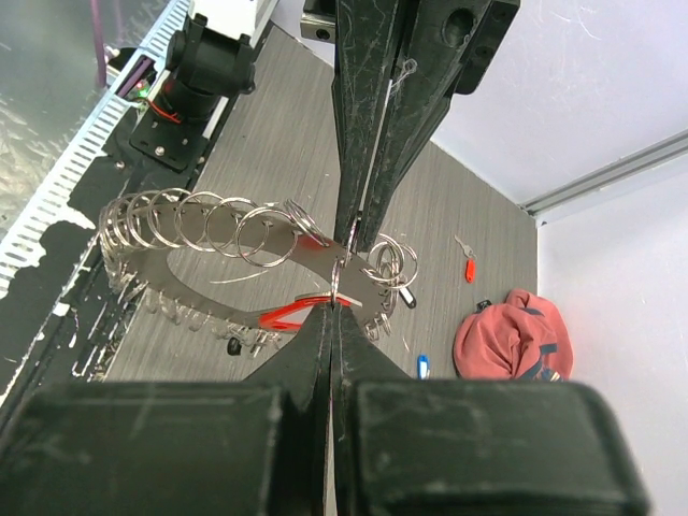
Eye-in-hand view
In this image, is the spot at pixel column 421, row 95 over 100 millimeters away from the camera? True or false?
true
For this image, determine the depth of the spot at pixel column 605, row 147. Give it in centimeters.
About 83.3 centimeters from the camera.
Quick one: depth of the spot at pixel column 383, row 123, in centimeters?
The camera is 13.9 centimeters from the spot at pixel column 383, row 123.
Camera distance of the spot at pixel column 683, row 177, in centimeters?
Estimated at 76.0 centimeters.
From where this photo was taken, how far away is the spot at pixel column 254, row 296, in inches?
Somewhere near 21.0 inches.
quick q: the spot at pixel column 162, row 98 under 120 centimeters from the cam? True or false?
true
